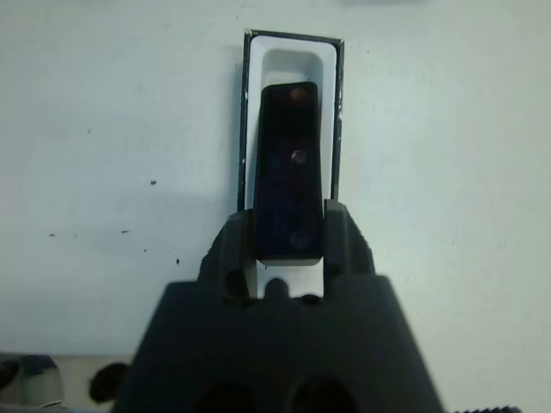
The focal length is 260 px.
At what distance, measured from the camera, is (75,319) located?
0.434 feet

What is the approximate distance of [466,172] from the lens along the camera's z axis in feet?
0.539

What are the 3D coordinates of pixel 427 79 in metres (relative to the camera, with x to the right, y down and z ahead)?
(0.090, -0.089, 0.160)

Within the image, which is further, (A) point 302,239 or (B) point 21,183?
(B) point 21,183

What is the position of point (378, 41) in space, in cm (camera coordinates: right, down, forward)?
(5.8, -11.0, 15.6)

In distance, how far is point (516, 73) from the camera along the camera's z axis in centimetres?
17.0

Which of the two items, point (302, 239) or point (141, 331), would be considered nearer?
point (302, 239)

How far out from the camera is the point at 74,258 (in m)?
0.132

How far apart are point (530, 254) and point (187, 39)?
257 mm

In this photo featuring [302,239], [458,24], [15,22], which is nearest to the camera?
[302,239]

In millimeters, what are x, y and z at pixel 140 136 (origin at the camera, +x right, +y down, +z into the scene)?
(-77, -45, 137)

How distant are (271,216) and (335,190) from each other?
4.3 centimetres

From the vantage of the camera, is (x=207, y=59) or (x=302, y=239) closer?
(x=302, y=239)

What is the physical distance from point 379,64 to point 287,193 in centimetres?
11.2

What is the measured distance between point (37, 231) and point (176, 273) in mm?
73

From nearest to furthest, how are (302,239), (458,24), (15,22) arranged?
1. (302,239)
2. (15,22)
3. (458,24)

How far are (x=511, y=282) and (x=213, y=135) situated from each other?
215mm

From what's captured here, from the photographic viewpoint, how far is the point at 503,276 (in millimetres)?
169

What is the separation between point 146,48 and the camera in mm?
137

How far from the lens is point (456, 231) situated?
0.163 meters

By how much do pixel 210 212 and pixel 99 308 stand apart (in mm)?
77

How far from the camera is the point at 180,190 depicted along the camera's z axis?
140mm

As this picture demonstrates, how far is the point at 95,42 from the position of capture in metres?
0.133
